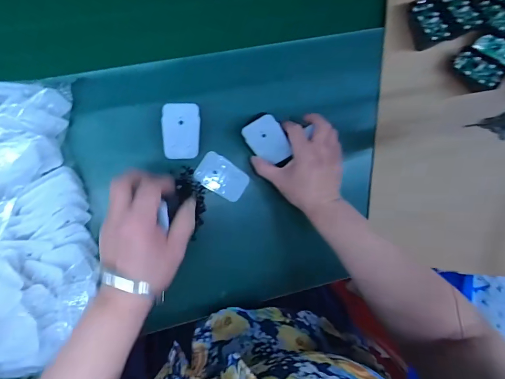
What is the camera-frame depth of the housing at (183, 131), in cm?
42.5
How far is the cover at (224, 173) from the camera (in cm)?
46.6
